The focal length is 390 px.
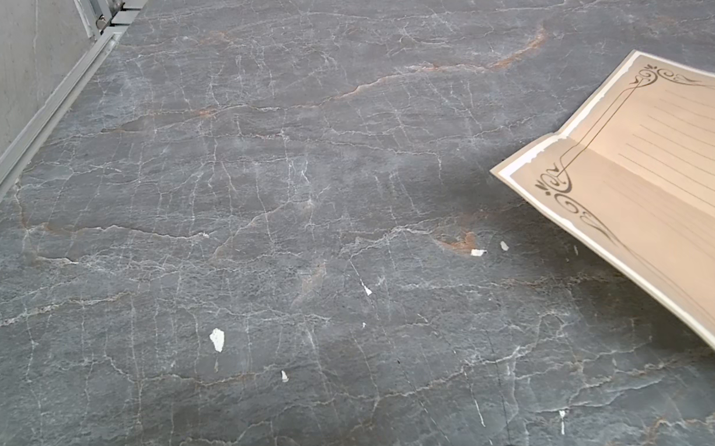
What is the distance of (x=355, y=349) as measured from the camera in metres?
0.165

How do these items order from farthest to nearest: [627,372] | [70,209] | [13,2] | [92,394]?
[13,2] > [70,209] > [627,372] > [92,394]

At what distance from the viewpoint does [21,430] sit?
0.131 m

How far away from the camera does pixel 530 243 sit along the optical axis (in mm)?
208

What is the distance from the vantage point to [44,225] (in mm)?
192

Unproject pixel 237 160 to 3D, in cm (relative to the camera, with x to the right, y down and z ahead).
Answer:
(-7.4, -3.5, 23.2)

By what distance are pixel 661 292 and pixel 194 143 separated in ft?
0.780

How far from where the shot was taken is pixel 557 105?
28.1cm

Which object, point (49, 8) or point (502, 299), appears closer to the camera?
point (502, 299)

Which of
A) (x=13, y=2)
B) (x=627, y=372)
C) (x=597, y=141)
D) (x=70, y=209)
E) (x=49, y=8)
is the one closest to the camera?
(x=627, y=372)

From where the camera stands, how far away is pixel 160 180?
0.218 metres

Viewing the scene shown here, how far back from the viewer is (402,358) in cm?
16.5

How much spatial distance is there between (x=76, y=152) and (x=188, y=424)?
18.5cm

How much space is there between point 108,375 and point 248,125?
16.2cm

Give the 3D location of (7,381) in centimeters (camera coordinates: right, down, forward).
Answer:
(-14.8, 6.2, 14.1)

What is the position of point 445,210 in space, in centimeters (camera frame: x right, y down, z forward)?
(4.4, -0.6, 21.8)

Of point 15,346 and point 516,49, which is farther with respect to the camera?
point 516,49

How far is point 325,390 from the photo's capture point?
0.153m

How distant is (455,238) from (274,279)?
0.093m

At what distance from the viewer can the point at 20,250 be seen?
0.181 meters

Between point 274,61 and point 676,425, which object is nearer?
point 676,425

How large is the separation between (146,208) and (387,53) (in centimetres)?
20.8

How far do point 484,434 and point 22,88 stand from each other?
411 millimetres
